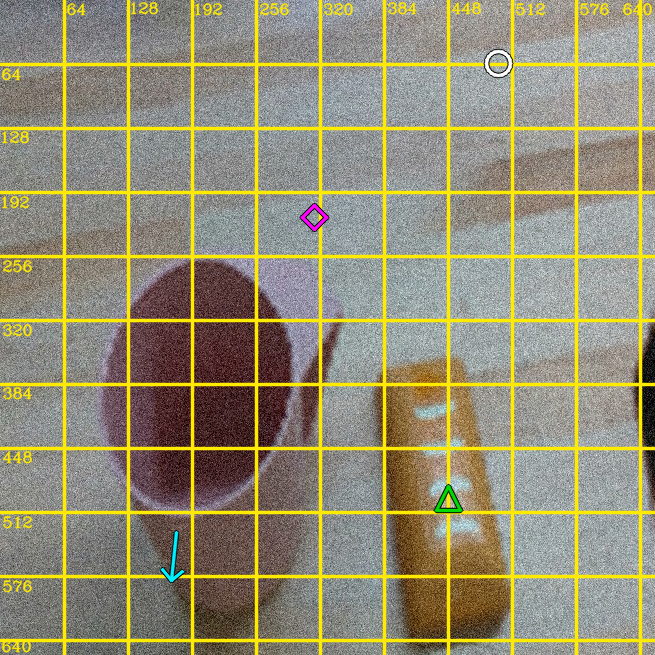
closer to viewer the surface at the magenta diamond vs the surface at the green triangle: the surface at the green triangle
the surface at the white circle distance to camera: 446 mm
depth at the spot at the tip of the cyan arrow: 321 mm
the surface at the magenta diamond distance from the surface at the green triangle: 163 mm
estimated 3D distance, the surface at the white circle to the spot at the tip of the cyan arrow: 332 mm
